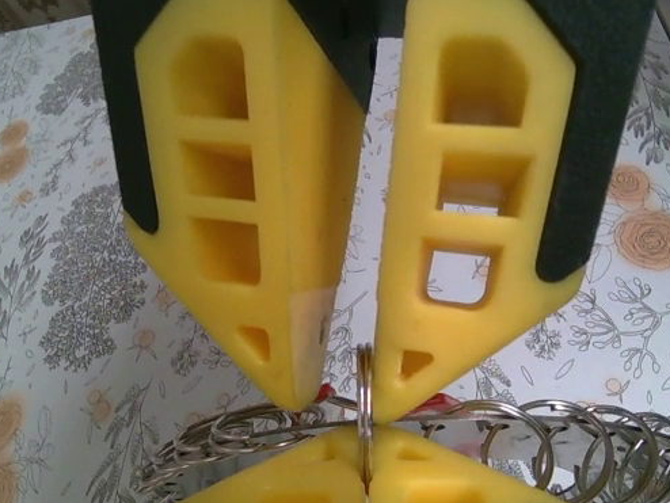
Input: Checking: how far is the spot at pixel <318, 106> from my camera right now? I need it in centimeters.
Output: That's 8.3 cm.
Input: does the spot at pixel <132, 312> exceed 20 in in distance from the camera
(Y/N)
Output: N
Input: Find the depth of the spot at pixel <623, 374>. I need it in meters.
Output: 0.249 m or so.
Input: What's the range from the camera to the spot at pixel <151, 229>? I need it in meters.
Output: About 0.078 m.
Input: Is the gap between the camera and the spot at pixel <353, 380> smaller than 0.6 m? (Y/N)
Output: Y
